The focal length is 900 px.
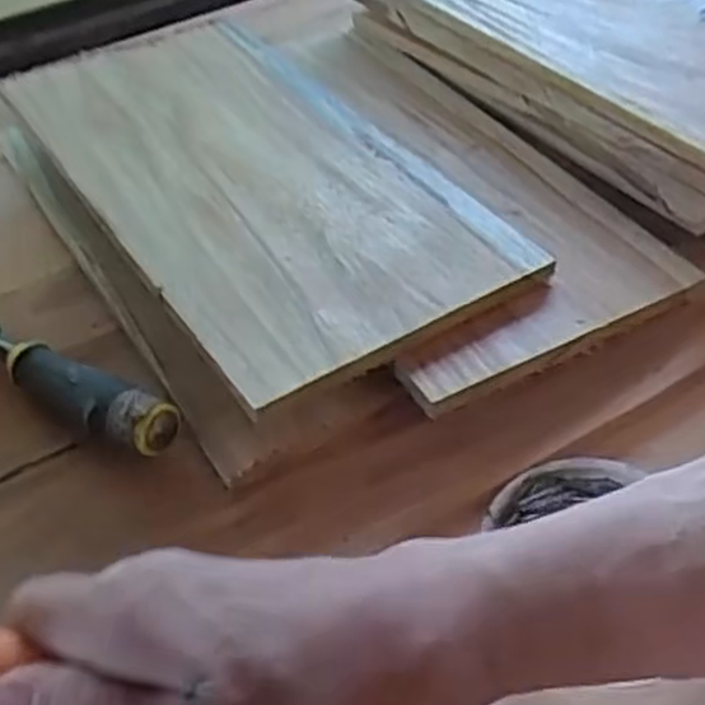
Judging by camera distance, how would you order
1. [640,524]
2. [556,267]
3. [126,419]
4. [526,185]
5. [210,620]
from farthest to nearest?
[526,185] → [556,267] → [126,419] → [640,524] → [210,620]

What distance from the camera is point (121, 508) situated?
0.496 meters

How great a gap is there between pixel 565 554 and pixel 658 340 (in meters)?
0.300

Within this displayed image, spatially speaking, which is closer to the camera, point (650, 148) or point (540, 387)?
point (540, 387)

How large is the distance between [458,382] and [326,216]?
0.154 meters

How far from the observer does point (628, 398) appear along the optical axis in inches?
20.80

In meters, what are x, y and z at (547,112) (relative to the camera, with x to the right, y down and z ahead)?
(0.145, -0.178, 0.666)

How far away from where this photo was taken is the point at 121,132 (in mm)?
652

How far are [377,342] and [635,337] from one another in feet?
0.535

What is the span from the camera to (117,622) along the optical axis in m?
0.259

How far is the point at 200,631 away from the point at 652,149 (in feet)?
1.544

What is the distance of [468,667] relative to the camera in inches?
10.57

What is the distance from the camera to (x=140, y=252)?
0.564m

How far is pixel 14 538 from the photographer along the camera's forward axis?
1.590ft

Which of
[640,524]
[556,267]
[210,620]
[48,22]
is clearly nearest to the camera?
[210,620]

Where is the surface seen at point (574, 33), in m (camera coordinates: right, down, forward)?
(0.166, -0.239, 0.671)

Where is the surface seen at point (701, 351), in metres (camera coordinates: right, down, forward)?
(0.210, 0.000, 0.544)

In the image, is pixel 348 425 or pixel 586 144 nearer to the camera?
pixel 348 425

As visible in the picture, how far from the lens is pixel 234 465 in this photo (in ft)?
1.643

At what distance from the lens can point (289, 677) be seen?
252mm

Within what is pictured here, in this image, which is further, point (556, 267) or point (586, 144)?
point (586, 144)

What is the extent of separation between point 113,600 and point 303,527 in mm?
223

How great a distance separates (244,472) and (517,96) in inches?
14.87
